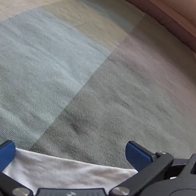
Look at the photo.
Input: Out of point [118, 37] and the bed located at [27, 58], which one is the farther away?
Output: Point [118, 37], by depth.
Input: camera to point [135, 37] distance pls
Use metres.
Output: Looks like 0.39 m.
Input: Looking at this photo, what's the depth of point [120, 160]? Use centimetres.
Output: Maybe 18 cm.
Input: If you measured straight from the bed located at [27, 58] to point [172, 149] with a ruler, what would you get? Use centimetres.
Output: About 24 cm apart.
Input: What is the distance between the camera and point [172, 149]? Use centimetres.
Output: I'd say 22 cm.
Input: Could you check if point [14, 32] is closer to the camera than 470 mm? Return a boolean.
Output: True
